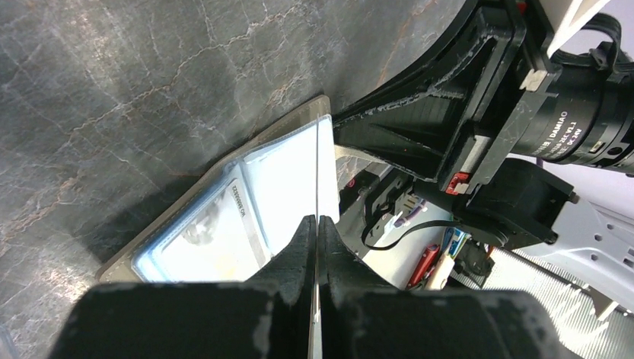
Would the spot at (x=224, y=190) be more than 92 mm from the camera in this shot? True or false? True
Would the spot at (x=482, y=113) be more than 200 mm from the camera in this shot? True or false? False
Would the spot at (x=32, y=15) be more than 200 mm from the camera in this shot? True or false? False
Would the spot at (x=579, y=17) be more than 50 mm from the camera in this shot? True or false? True
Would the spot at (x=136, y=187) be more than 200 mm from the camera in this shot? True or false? False
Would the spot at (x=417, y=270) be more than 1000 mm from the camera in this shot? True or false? False
